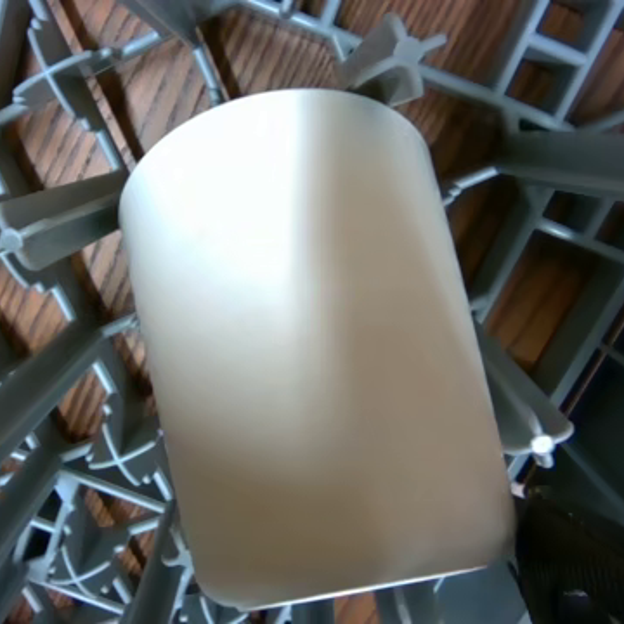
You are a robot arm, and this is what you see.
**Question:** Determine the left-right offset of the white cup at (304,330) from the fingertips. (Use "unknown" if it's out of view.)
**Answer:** Right by 9 millimeters.

